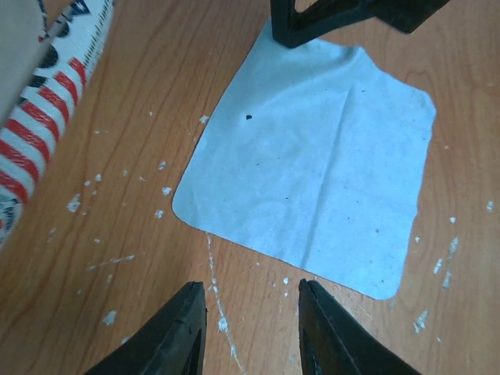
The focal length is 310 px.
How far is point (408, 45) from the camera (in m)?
0.213
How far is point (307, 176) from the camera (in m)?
0.175
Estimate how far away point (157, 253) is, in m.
0.149
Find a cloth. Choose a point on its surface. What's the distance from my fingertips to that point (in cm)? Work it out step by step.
Where the fingertips would meet: pixel (251, 300), depth ~ 9.5 cm
Cloth: pixel (305, 171), depth ~ 17.5 cm
Forward = object depth - fingertip depth = 17.5 - 9.5 = 8.0 cm
Right of the fingertips ~ 3.2 cm
Down from the fingertips ~ -4.5 cm
Straight-line distance = sqrt(forward**2 + right**2 + down**2) = sqrt(8.0**2 + 3.2**2 + (-4.5)**2) = 9.7 cm
